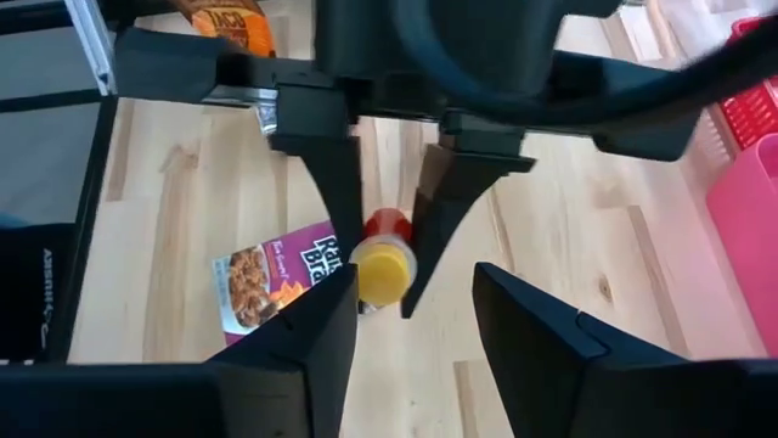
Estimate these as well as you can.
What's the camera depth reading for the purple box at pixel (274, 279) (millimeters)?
About 296mm.
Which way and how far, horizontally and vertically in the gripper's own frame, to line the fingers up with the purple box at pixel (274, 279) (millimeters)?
To center the purple box at pixel (274, 279) on the tool axis, the gripper moves 96mm to the left and 92mm down.
